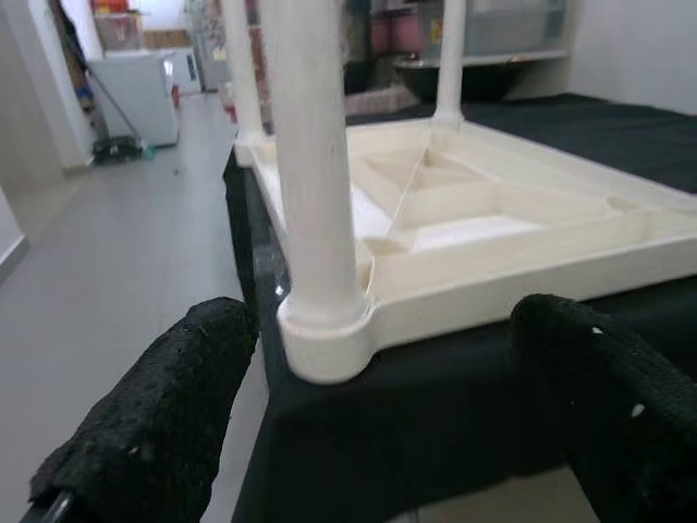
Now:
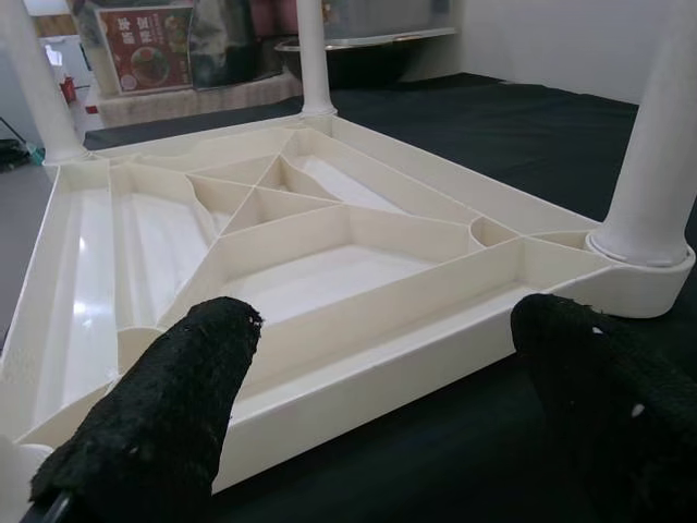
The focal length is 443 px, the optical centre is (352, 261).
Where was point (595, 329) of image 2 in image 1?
on the gripper
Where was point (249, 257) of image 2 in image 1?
[427, 211]
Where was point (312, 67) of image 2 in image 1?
[449, 79]
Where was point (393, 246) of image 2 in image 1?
[538, 213]
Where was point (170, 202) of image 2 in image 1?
hidden
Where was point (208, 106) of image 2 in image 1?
hidden
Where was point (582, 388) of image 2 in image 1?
on the gripper
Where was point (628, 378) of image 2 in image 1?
on the gripper
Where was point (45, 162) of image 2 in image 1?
[238, 141]
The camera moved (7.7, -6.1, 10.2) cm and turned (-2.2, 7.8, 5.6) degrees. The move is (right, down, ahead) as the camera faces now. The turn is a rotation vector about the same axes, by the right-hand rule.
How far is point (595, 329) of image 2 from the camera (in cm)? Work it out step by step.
Match in image 1: it moves with the camera, so can't triangulate
Depth ≈ 7.6 cm
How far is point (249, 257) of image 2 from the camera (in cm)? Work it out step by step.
Match in image 1: (427, 211)
Lens distortion: small
Corrected for the turn = (427, 211) rotated by (2.2, -7.8, -5.6) degrees = (360, 190)
Disparity in x = 360 - 249 = 111 px
Pixels from centre = 360 - 352 = 8 px
Depth = (focal length · move right - pixels from centre · move ahead) / disparity = (443 · 7.7 - 8 · 10.2) / 111 = (3411.1 - 81.6) / 111 = 3329.5 / 111 = 30.0 cm
